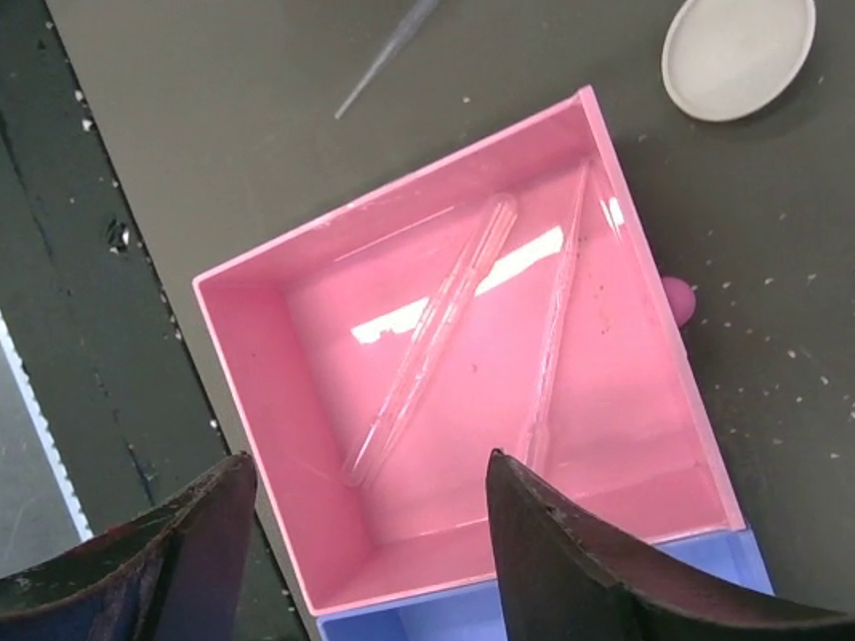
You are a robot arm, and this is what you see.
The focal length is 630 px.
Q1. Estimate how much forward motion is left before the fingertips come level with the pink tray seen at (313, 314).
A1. 15.0 cm

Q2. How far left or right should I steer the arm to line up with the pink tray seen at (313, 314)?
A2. 3.2 cm left

